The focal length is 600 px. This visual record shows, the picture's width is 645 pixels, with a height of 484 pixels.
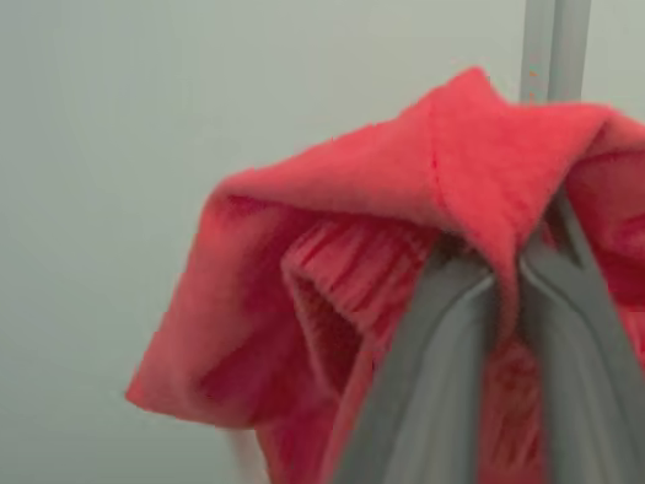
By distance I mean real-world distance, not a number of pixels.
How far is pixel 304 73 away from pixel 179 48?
0.110 meters

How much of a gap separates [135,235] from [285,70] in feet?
0.719

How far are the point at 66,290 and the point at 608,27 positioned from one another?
61.0cm

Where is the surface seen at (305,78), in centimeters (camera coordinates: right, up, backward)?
(-1.7, 15.7, -58.8)

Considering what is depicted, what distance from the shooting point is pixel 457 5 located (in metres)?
0.554

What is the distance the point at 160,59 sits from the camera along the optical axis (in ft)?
1.913

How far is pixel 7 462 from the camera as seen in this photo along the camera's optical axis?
0.765 meters

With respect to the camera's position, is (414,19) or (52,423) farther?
(52,423)

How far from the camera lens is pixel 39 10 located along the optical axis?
56.6cm

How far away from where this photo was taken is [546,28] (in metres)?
0.567

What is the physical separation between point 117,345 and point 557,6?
0.573 m

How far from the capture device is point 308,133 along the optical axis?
61.1 centimetres

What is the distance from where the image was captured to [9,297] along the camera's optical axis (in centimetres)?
68.4

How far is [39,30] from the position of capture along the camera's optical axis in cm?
57.4

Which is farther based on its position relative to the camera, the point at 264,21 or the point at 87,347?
the point at 87,347

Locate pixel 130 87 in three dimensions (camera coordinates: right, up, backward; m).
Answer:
(-0.170, 0.142, -0.594)

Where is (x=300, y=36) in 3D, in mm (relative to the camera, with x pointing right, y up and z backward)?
(-22, 193, -571)

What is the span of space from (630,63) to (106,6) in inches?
20.27

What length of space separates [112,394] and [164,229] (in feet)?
0.647

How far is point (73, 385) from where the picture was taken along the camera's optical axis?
2.389 feet

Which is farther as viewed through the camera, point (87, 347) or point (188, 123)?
point (87, 347)
